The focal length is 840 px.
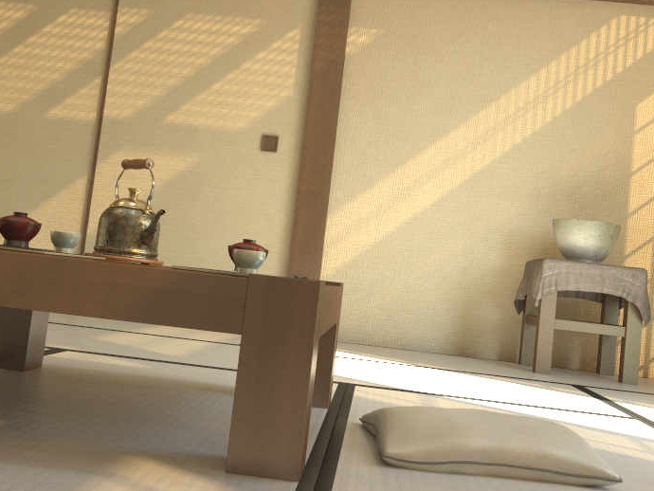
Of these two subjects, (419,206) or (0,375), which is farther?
(419,206)

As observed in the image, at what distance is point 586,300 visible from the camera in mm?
4972

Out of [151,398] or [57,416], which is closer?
[57,416]

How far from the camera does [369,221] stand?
5073 mm

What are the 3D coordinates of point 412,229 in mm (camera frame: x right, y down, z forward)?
(516, -95, 5055)

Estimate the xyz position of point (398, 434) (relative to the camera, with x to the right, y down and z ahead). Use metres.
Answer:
(0.15, 0.39, 1.77)

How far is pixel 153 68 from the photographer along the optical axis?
205 inches

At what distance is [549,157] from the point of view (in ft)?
16.5

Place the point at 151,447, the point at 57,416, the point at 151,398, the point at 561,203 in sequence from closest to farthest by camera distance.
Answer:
1. the point at 151,447
2. the point at 57,416
3. the point at 151,398
4. the point at 561,203

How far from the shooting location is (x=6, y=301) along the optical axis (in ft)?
5.02

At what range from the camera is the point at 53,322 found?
13.4 ft

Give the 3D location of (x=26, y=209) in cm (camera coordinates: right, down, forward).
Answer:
(-187, -23, 524)

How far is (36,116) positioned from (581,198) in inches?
134

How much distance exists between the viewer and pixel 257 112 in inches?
203

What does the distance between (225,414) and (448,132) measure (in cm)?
334

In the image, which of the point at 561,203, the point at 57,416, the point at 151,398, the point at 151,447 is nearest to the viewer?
the point at 151,447

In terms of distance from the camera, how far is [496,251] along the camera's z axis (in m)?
5.02

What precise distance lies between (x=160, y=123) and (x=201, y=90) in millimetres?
326

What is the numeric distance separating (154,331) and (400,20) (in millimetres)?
2406

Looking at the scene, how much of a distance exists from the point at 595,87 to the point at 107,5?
308 centimetres

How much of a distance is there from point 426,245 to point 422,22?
1377 mm

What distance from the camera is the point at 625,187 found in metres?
4.99

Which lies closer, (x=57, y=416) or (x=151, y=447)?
(x=151, y=447)
